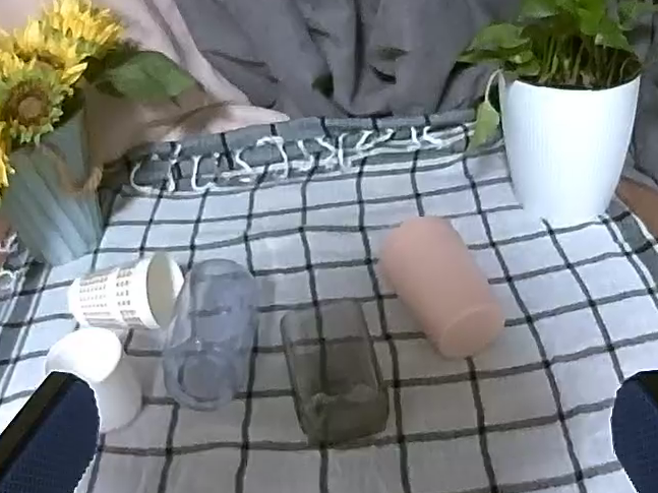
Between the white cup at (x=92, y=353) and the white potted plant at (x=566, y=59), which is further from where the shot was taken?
The white potted plant is farther.
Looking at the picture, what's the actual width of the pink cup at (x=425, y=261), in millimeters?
64 mm or so.
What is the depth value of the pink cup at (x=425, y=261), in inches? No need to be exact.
Estimated at 19 in.
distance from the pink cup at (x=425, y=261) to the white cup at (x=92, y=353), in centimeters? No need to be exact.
Just about 27 cm.
